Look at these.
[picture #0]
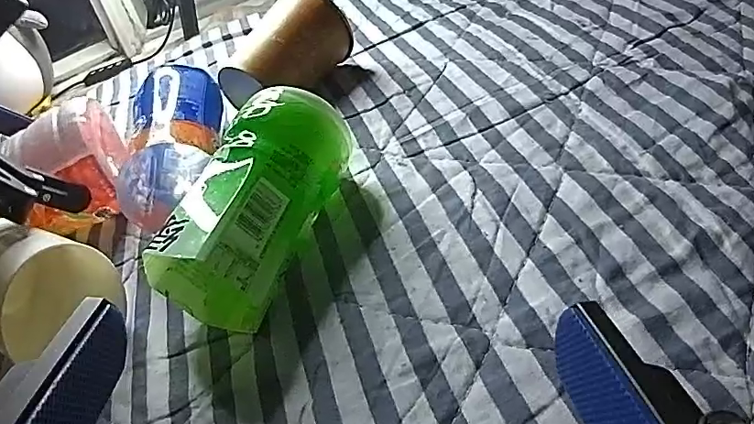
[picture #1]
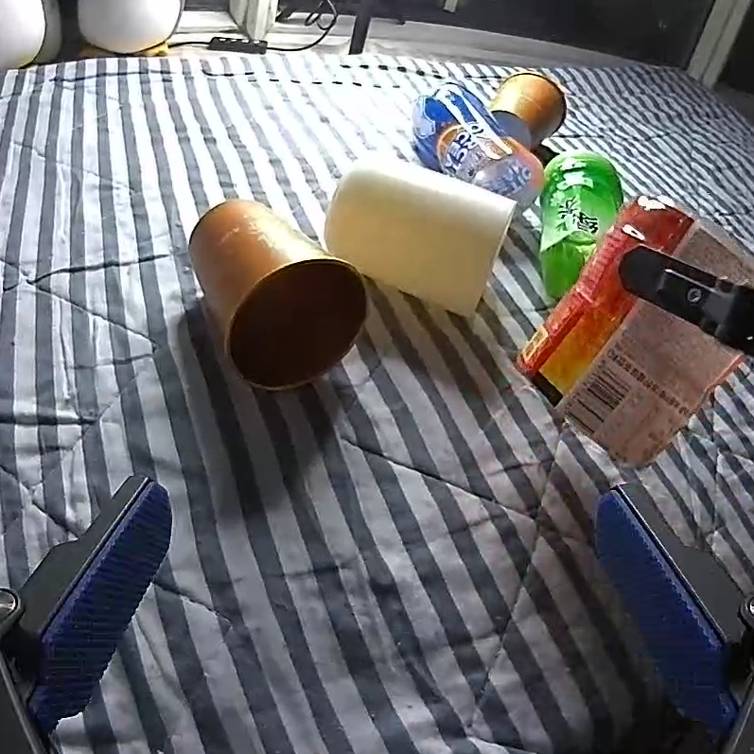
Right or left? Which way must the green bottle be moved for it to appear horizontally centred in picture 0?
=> right
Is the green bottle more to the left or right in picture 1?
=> right
